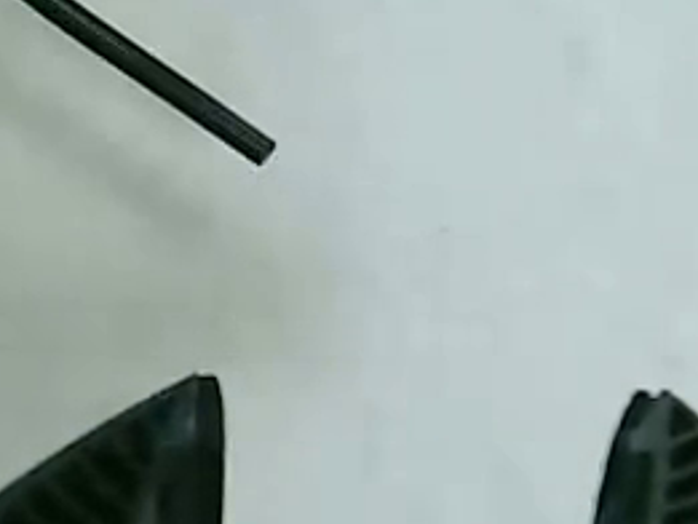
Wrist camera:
Quick check: how far is the spot at pixel (600, 161) from the spot at pixel (554, 501)?
[1] 9.4 centimetres
[2] 17.2 centimetres
[3] 5.1 centimetres
[4] 2.8 centimetres
Answer:
[3]
how far away is the spot at pixel (608, 17) from the camera in this shot
[1] 18.5 centimetres
[2] 29.7 centimetres
[3] 47.9 centimetres
[4] 77.2 centimetres
Answer:
[1]
Check: the spot at pixel (244, 469) nearer than 7 centimetres to camera?
[1] Yes
[2] No
Answer:
[2]
Is the spot at pixel (600, 161) less than 35 centimetres out from the lens?
[1] No
[2] Yes
Answer:
[2]
What distance is the spot at pixel (554, 501) from the camera at?
[1] 177.2 centimetres
[2] 17.8 centimetres
[3] 38.3 centimetres
[4] 82.4 centimetres
Answer:
[2]
Depth of the spot at pixel (97, 17) from the viewer?
[1] 12.8 centimetres
[2] 9.0 centimetres
[3] 18.1 centimetres
[4] 25.6 centimetres
Answer:
[3]
